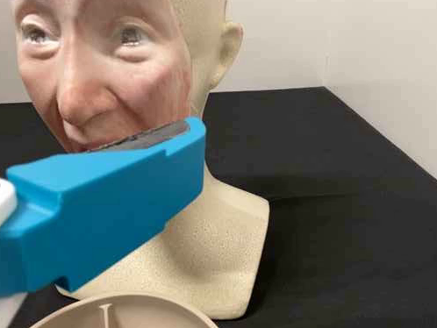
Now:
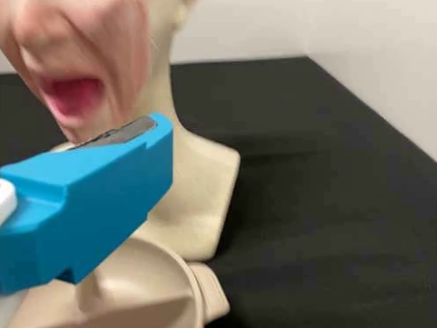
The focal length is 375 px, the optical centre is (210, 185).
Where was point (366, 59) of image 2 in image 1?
[390, 96]
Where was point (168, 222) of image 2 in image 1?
[198, 279]
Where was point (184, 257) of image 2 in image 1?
[215, 316]
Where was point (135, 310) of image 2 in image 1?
out of view
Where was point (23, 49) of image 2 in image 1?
[67, 123]
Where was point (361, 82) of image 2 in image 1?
[385, 119]
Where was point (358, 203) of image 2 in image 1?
[394, 256]
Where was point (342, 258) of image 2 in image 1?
[383, 321]
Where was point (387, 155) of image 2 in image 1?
[419, 201]
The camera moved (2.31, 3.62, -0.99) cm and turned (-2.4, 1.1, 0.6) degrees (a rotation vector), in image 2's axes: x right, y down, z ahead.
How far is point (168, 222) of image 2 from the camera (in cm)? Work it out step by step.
In image 1: (198, 279)
Lens distortion: small
With the camera's turn undone = (198, 279) rotated by (2.4, -1.1, -0.6) degrees = (192, 263)
Shift in y = 263 - 222 = 41 px
Pixels from centre = 263 - 185 = 78 px
Depth = (focal length * move down - pixels from centre * move ahead) / shift = (375 * 3.62 - 78 * (-0.99)) / 41 = (1357.5 - (-77.22)) / 41 = 1434.72 / 41 = 35.0 cm
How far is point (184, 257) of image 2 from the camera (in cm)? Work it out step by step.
In image 1: (215, 316)
Lens distortion: small
With the camera's turn undone = (215, 316) rotated by (2.4, -1.1, -0.6) degrees = (209, 299)
Shift in y = 299 - 257 = 42 px
Pixels from centre = 299 - 185 = 114 px
Depth = (focal length * move down - pixels from centre * move ahead) / shift = (375 * 3.62 - 114 * (-0.99)) / 42 = (1357.5 - (-112.86)) / 42 = 1470.36 / 42 = 35.0 cm
